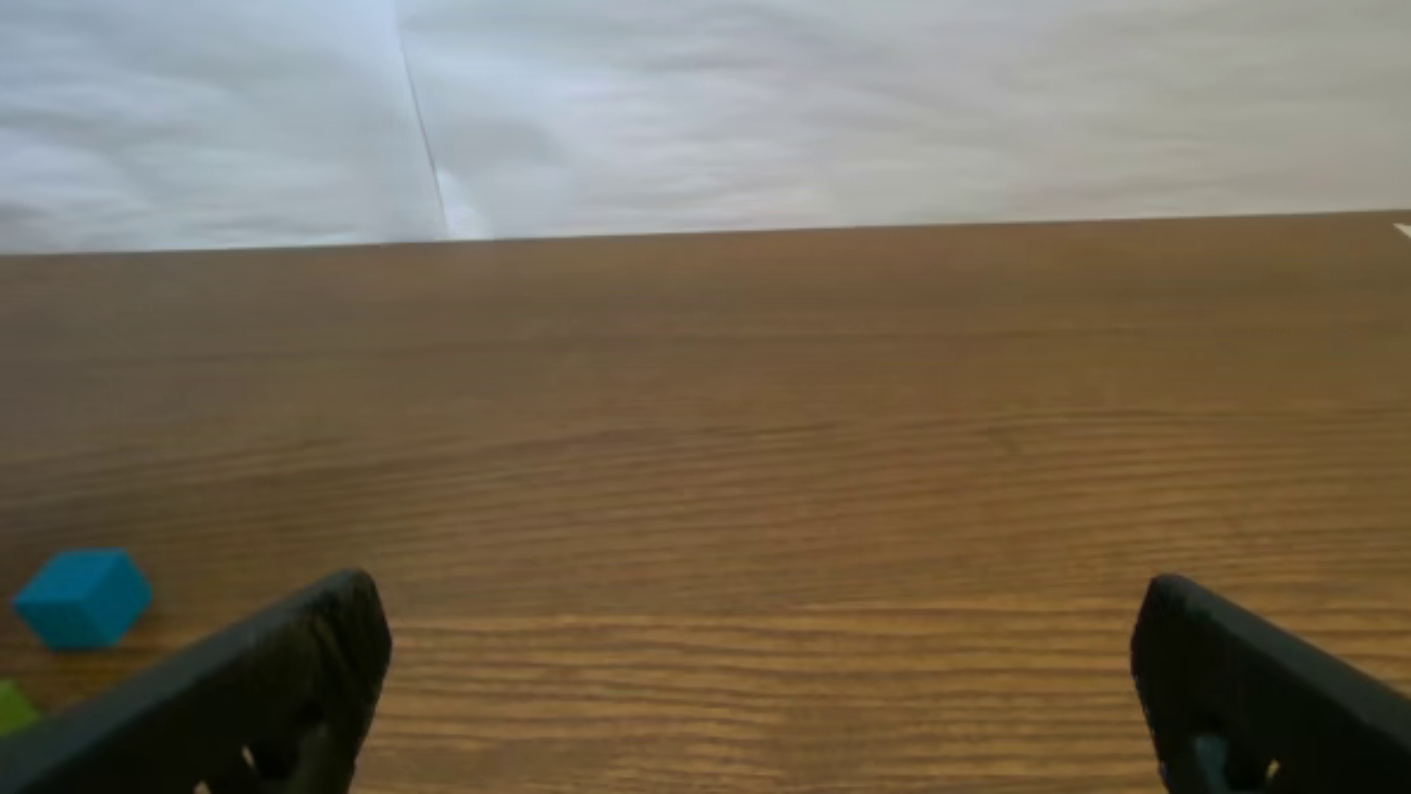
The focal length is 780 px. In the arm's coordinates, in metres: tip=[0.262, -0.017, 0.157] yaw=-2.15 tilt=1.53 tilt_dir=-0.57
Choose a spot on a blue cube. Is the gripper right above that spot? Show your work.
Blue cube: at (84, 600)
Going straight down, the gripper lands: below the image
Gap right in the image ≈ -0.268 m
Gap up in the image ≈ 0.135 m
Image right, in the arm's axes = (cos(yaw), sin(yaw)) = (cos(-2.15), sin(-2.15)) = (-0.547, -0.837)
Image up, in the arm's axes = (-sin(yaw), cos(yaw)) = (0.837, -0.547)
Move = gap right × image right + gap up × image up = -0.268 × (-0.547, -0.837) + 0.135 × (0.837, -0.547) = (0.260, 0.150) m
New position = tip + move = (0.262, -0.017) + (0.260, 0.150) = (0.522, 0.133) m
Distance to move = √(0.260² + 0.150²) = 0.300 m
Lined up (within 0.02 m)? 0.300 ≥ 0.02, so no
